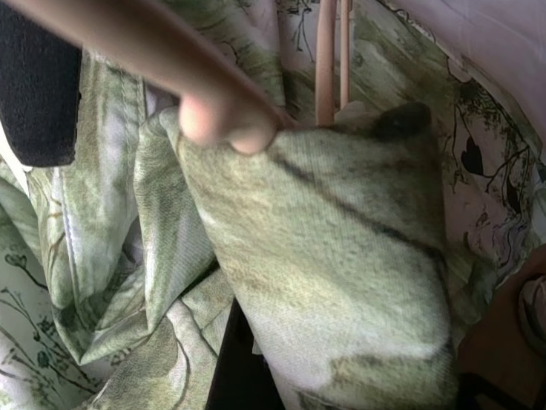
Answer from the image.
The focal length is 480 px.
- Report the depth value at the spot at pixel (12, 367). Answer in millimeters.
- Around 177mm.
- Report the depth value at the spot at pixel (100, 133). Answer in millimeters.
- Around 158mm.
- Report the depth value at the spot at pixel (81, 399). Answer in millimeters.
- Around 184mm.
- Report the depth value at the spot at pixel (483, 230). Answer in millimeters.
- Around 292mm.
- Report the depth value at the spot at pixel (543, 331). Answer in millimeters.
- Around 884mm.
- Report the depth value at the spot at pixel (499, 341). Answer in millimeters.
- Around 888mm.
